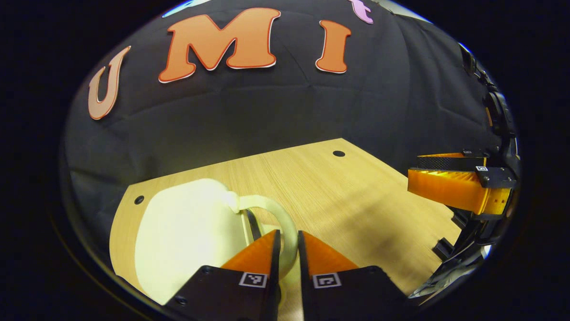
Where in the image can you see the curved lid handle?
(271,209)

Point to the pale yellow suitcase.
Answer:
[184,231]

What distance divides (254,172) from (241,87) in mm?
333

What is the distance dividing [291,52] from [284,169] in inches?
18.58

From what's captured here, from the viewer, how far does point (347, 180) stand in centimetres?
46.7

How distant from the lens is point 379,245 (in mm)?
249

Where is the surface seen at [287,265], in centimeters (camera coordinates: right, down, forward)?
(0.2, 10.7, 10.8)

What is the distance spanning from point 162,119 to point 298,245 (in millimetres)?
551

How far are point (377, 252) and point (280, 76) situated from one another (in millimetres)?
628

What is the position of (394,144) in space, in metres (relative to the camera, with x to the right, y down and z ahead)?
(0.684, -0.126, 0.780)

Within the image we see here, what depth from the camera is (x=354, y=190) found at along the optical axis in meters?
0.420

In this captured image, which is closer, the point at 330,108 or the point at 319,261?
the point at 319,261

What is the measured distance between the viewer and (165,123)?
388 mm

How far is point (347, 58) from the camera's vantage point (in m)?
0.462

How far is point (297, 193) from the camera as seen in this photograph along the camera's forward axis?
43.7 cm

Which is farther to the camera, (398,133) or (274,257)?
(398,133)

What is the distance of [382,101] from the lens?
25.66 inches

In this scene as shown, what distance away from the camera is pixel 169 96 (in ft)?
1.115

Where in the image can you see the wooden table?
(347, 197)

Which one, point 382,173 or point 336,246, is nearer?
point 336,246
